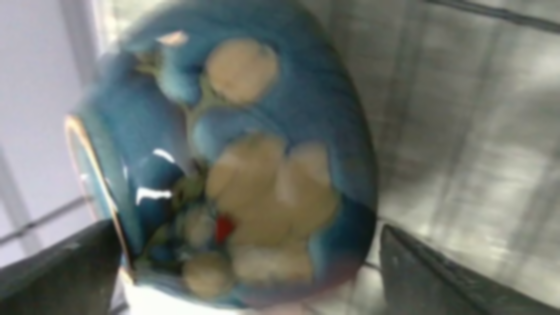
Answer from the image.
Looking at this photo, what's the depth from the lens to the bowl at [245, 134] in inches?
around 5.0 in
